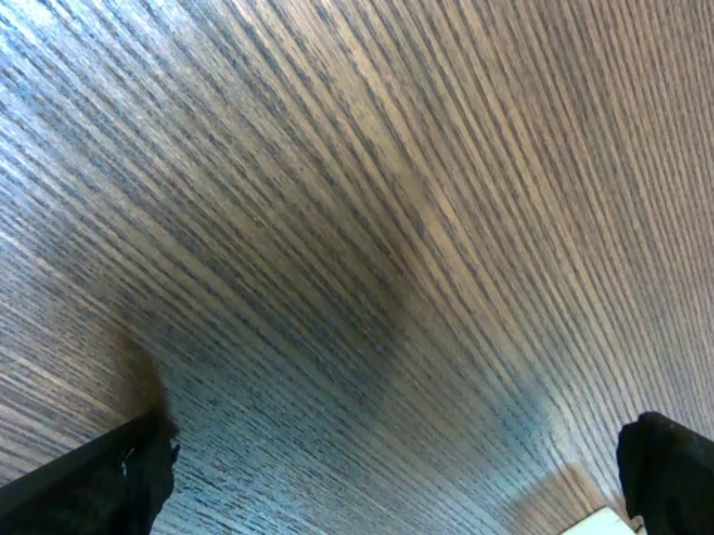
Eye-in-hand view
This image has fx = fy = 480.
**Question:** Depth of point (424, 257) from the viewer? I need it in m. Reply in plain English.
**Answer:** The range from the camera to point (424, 257) is 0.106 metres.

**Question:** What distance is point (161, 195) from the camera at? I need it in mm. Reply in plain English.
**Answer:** Point (161, 195) sits 86 millimetres from the camera.

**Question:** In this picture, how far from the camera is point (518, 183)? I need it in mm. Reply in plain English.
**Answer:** In this image, the depth of point (518, 183) is roughly 106 millimetres.

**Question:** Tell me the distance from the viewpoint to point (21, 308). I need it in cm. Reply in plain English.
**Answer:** Measured from the camera, point (21, 308) is 8.6 centimetres away.

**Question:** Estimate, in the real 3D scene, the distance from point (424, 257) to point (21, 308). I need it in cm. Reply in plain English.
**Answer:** The 3D distance between point (424, 257) and point (21, 308) comes to 7.4 centimetres.

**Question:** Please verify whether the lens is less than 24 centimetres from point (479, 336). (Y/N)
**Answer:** Y

